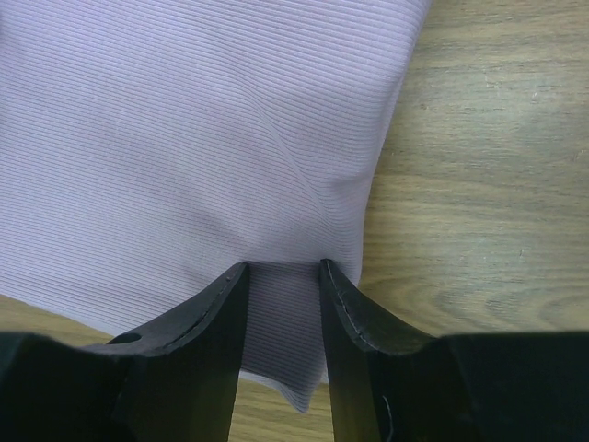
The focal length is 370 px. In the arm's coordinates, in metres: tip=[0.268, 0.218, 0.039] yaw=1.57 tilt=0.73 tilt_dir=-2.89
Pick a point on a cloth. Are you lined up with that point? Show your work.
Cloth: pixel (185, 138)
Going straight down, the gripper lands at: (283, 270)
Offset right in the image: about -0.036 m
Offset up in the image: about 0.053 m
Image right, in the arm's axes = (cos(yaw), sin(yaw)) = (cos(1.57), sin(1.57)) = (0.001, 1.000)
Image up, in the arm's axes = (-sin(yaw), cos(yaw)) = (-1.000, 0.001)
Move = offset right * image right + offset up * image up = -0.036 * (0.001, 1.000) + 0.053 * (-1.000, 0.001) = (-0.053, -0.036) m
Target = tip + move = (0.268, 0.218) + (-0.053, -0.036) = (0.215, 0.182) m
Distance to move = sqrt((-0.053)^2 + (-0.036)^2) = 0.064 m
Lined up (within 0.02 m)? 0.064 >= 0.02, so no
